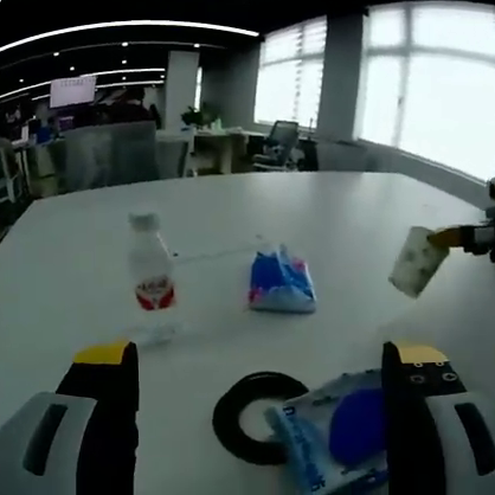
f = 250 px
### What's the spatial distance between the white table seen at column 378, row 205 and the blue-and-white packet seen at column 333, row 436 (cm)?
75.0 centimetres

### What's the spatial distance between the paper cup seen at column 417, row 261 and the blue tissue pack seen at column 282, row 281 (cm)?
20.9 centimetres

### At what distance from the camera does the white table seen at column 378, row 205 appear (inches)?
31.7 inches

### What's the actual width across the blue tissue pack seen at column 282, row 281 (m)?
0.100 metres

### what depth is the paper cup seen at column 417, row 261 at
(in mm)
308 millimetres

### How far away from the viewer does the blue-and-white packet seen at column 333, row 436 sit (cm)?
17.5 centimetres

